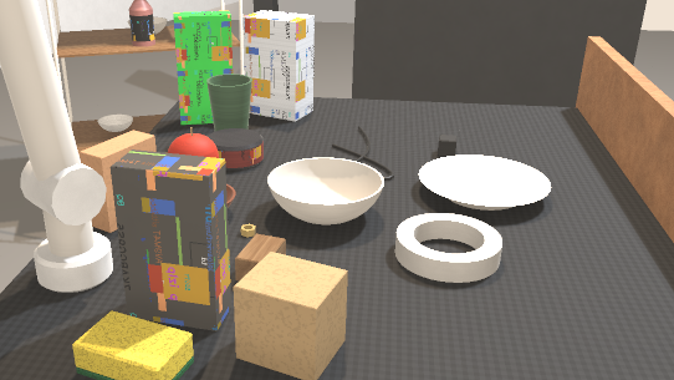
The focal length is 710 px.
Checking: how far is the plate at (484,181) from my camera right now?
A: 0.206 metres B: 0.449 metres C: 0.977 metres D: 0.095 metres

C

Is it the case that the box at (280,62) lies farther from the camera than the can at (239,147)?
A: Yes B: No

A

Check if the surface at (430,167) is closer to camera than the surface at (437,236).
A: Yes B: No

B

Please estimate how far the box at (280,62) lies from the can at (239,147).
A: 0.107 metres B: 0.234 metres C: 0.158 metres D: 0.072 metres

B

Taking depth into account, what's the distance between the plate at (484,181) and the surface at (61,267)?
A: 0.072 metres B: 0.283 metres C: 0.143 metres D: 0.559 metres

D

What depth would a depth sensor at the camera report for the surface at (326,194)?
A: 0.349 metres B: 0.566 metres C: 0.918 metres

C

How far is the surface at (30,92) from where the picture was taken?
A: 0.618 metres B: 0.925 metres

A

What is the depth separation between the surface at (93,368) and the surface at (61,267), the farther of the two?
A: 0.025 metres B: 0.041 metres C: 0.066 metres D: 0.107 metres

D

